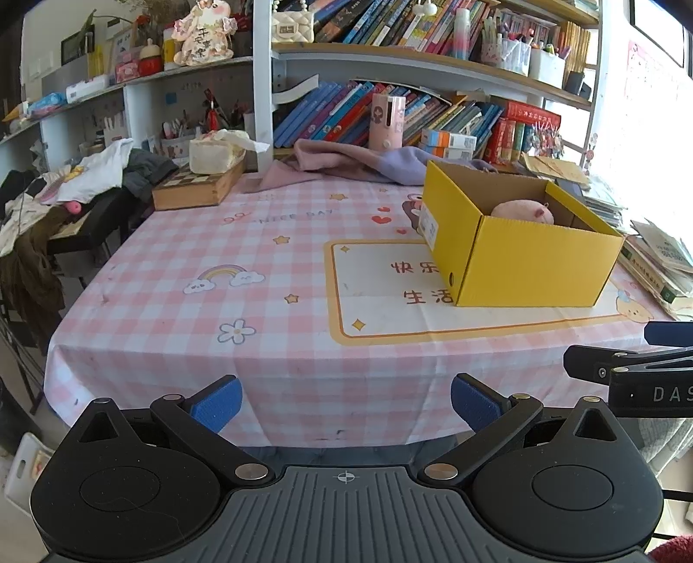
How far is the point at [197, 188] from where the picture was taken in centimetres? Digits only.
=> 55.0
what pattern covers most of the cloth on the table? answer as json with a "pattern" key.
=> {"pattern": "pink and white checks"}
How much more remote from the camera is pixel [383, 227] than pixel [256, 318] in centimetres? Digits only.
=> 18.5
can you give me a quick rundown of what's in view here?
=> a table with a cartoon-print cloth stands in front of shelves packed with books and knick-knacks, with an open box holding a soft pink toy on top. clothes are piled on a chair to the left and papers are stacked on the right. black gripper parts with blue pads show along the bottom and right edge.
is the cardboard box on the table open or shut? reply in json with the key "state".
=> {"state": "open"}
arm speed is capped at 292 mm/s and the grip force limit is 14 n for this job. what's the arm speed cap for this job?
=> the arm speed is capped at 292 mm/s.
Please tell me the depth of the point at [522, 211] as seen from the camera. (Unit: centimetres) Digits only.
=> 44.0
